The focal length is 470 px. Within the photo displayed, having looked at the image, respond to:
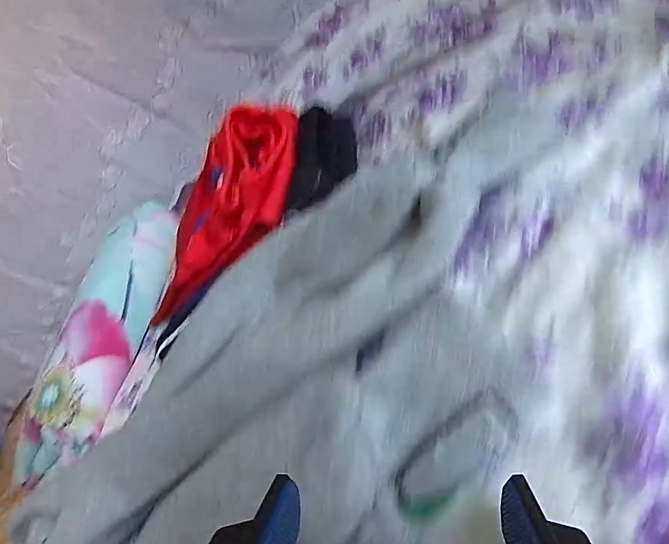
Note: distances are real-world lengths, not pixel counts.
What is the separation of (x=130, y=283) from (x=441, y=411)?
1.929 feet

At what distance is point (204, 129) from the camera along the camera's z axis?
68.7cm

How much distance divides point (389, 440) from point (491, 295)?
0.230 ft

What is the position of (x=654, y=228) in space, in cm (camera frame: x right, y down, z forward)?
(11.0, -2.1, 13.7)

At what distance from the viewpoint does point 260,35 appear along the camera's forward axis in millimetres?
562

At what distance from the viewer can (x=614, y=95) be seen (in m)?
0.20

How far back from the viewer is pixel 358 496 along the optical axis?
6.31 inches

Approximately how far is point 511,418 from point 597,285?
0.06 m

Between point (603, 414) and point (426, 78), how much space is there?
0.35 metres

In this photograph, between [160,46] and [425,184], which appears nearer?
[425,184]

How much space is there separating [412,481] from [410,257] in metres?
0.11

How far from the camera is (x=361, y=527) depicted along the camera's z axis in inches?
5.94

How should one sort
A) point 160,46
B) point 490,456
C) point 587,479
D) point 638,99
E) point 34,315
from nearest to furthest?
point 587,479 < point 490,456 < point 638,99 < point 160,46 < point 34,315

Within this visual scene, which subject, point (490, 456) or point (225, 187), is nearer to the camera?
point (490, 456)

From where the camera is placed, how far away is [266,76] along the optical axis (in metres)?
0.57

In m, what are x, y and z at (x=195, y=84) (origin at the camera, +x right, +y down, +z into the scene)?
(-0.207, -0.281, 0.632)

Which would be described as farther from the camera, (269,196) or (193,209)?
(193,209)

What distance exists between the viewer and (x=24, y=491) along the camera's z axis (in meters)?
0.67

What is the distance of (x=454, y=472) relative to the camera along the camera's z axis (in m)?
0.14

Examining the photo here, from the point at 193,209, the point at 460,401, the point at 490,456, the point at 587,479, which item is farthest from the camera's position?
the point at 193,209

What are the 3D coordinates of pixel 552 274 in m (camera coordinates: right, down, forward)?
(0.080, -0.001, 0.161)

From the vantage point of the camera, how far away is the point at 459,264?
20.8 centimetres

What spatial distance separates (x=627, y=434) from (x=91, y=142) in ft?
2.70
